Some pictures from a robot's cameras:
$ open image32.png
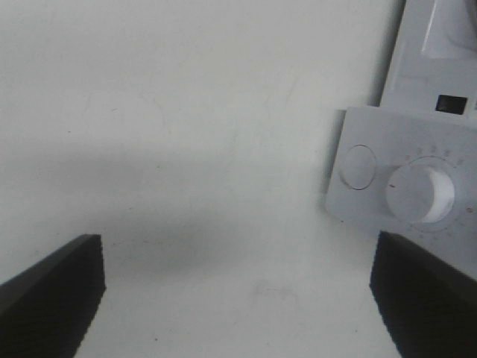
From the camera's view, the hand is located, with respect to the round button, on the left.
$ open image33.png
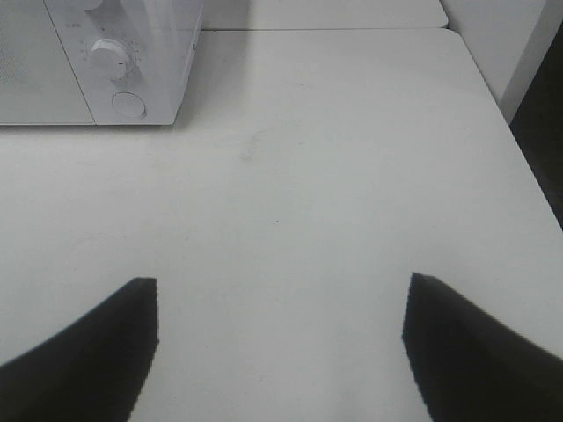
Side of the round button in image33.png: left.
